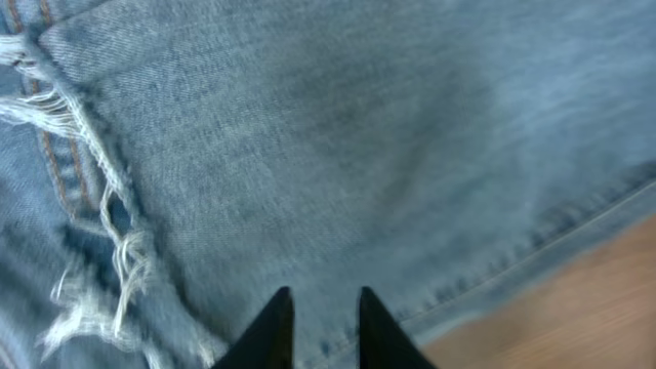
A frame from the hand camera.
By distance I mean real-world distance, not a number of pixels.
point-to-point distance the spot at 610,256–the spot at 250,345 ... 12.4 in
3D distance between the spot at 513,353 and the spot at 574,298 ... 2.7 in
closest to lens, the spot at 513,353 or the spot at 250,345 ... The spot at 250,345
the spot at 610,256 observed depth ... 10.4 in
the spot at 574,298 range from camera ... 10.2 in
